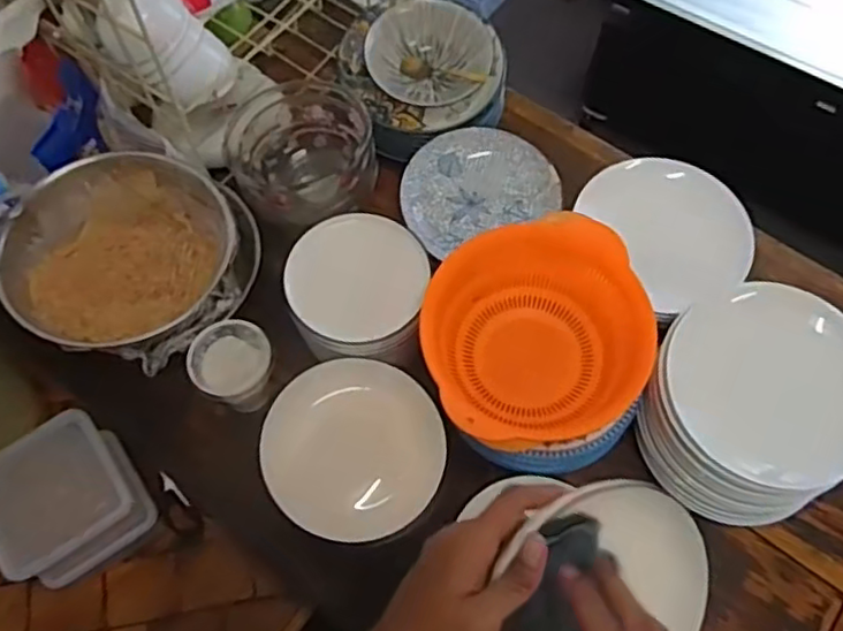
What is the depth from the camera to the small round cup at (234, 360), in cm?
84.3
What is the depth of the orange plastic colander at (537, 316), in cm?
77.3
